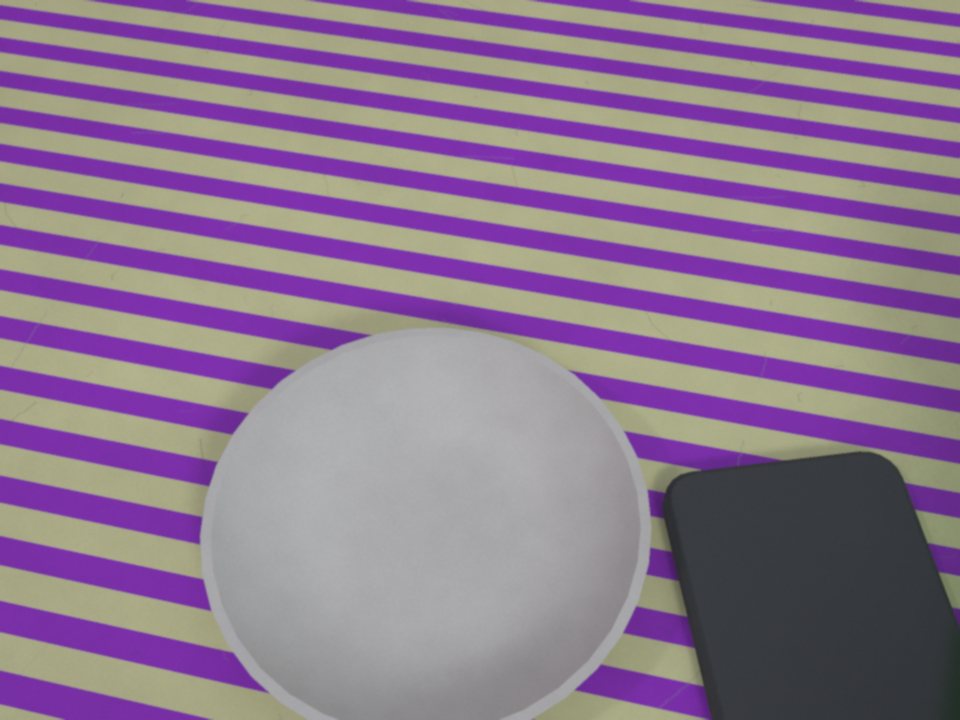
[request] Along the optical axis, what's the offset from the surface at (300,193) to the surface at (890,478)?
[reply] -7.6 cm
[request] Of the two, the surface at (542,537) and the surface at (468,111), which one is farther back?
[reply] The surface at (468,111)
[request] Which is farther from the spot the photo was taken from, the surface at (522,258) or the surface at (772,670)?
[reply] The surface at (522,258)
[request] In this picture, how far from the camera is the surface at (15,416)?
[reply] 34.2 cm
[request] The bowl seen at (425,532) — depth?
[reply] 31.3 cm
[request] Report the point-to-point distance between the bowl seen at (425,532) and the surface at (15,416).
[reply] 14.3 cm
